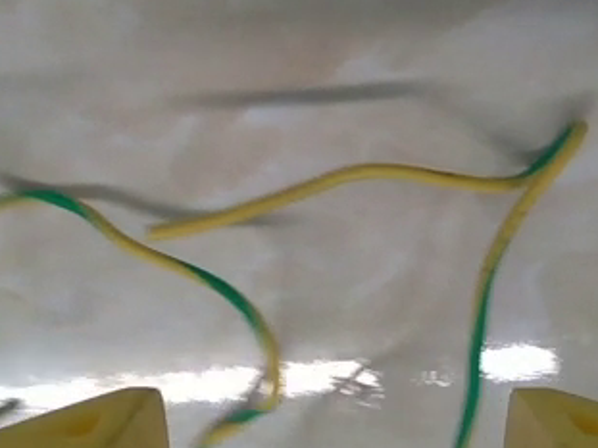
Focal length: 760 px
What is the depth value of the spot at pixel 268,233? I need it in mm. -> 172 mm
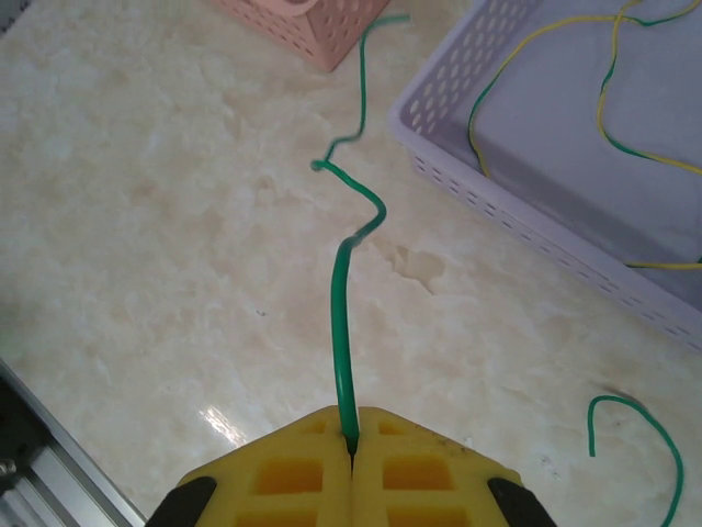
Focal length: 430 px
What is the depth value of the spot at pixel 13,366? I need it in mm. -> 375 mm
